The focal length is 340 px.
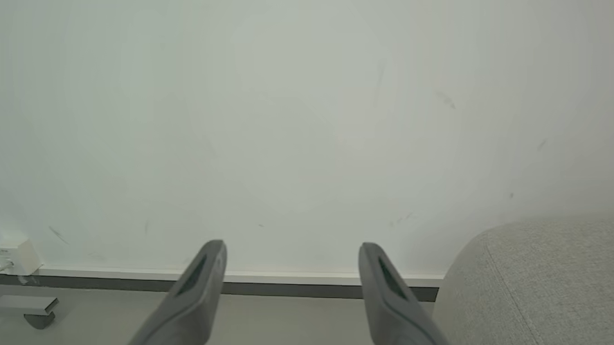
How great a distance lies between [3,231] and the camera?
83.7 centimetres

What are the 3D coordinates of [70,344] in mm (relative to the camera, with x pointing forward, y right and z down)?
(685, -542, 387)

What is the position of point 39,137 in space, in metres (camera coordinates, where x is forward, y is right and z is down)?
(0.714, -0.576, -0.077)

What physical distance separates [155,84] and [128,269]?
485 mm

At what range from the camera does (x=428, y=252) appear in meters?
0.681

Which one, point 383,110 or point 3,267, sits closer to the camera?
point 383,110

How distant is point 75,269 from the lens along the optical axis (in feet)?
2.778

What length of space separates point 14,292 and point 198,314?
110.2cm

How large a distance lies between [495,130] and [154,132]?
24.30 inches

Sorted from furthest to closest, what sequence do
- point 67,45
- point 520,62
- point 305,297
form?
point 305,297 → point 67,45 → point 520,62

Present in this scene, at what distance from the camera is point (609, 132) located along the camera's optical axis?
1.806 feet

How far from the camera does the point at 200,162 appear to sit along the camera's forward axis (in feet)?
2.231

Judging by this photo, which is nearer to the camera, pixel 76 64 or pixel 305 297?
pixel 76 64

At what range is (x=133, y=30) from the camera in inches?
23.89

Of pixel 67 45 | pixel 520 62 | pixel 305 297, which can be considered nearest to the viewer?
pixel 520 62

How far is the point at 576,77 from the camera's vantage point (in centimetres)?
53.4

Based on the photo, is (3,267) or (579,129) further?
(3,267)

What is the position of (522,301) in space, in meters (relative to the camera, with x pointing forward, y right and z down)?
(0.288, 0.194, 0.115)

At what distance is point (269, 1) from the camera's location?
22.15 inches

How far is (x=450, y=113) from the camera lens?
0.580 metres

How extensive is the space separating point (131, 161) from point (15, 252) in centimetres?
45.2

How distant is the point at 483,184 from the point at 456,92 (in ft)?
0.564

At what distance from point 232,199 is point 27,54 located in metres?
0.472
